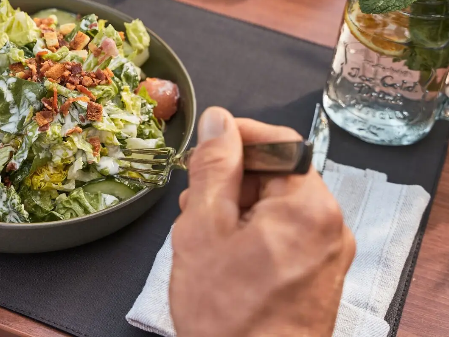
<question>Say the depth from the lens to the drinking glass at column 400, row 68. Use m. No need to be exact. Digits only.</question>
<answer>0.71</answer>
